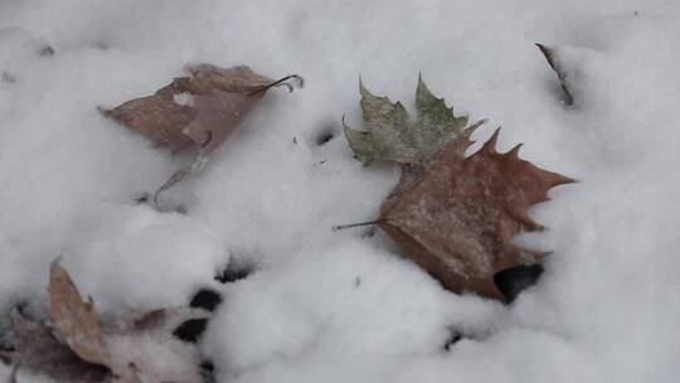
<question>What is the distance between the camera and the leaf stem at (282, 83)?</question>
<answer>86.1 centimetres</answer>
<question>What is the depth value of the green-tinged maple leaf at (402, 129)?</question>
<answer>81.5 centimetres</answer>
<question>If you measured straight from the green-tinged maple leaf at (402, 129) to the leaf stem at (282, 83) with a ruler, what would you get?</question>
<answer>10.6 centimetres</answer>
